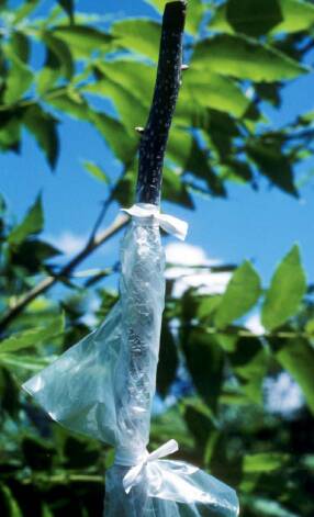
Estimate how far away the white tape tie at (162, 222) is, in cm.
70.9
